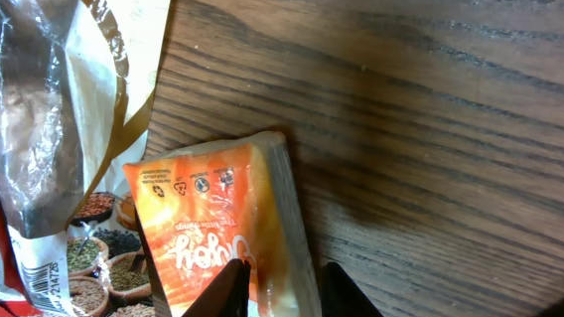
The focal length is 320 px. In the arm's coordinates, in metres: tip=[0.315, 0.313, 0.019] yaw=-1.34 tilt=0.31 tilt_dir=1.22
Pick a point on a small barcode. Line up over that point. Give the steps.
Small barcode: pixel (37, 276)
Going straight down, the gripper lands at: (287, 275)
Error right in the image: about -0.088 m
Error up in the image: about -0.010 m
Image right, in the arm's axes = (cos(yaw), sin(yaw)) = (cos(-1.34), sin(-1.34)) = (0.229, -0.973)
Image up, in the arm's axes = (-sin(yaw), cos(yaw)) = (0.973, 0.229)
Move = error right * image right + error up * image up = -0.088 * (0.229, -0.973) + (-0.010) * (0.973, 0.229) = (-0.030, 0.083) m
New position = tip + move = (0.315, 0.313) + (-0.030, 0.083) = (0.285, 0.396) m
Distance to move = sqrt((-0.030)^2 + 0.083^2) = 0.088 m
Lined up to begin with (within 0.02 m)? 0.088 >= 0.02, so no
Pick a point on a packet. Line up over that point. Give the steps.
Packet: pixel (213, 192)
Going straight down, the gripper lands at: (287, 275)
Error right in the image: about -0.024 m
Error up in the image: about 0.023 m
Image right, in the arm's axes = (cos(yaw), sin(yaw)) = (cos(-1.34), sin(-1.34)) = (0.229, -0.973)
Image up, in the arm's axes = (-sin(yaw), cos(yaw)) = (0.973, 0.229)
Move = error right * image right + error up * image up = -0.024 * (0.229, -0.973) + 0.023 * (0.973, 0.229) = (0.017, 0.029) m
New position = tip + move = (0.315, 0.313) + (0.017, 0.029) = (0.332, 0.342) m
Distance to move = sqrt(0.017^2 + 0.029^2) = 0.034 m
Lined up to begin with (within 0.02 m)? 0.034 >= 0.02, so no
